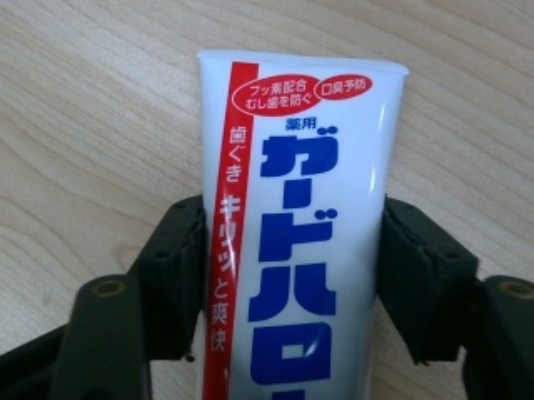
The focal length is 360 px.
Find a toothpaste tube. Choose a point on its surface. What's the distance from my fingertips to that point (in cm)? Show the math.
Where the fingertips would meet: at (288, 220), depth ≈ 11.2 cm
Toothpaste tube: at (301, 112), depth ≈ 9.8 cm
Ahead = object depth - fingertip depth = 9.8 - 11.2 = -1.4 cm
Right of the fingertips ≈ 0.2 cm
Down from the fingertips ≈ -3.0 cm
Total distance = sqrt(ahead^2 + right^2 + down^2) = sqrt((-1.4)^2 + 0.2^2 + (-3.0)^2) = 3.3 cm
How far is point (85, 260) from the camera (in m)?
0.113
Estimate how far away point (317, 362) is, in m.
0.071
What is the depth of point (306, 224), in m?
0.088
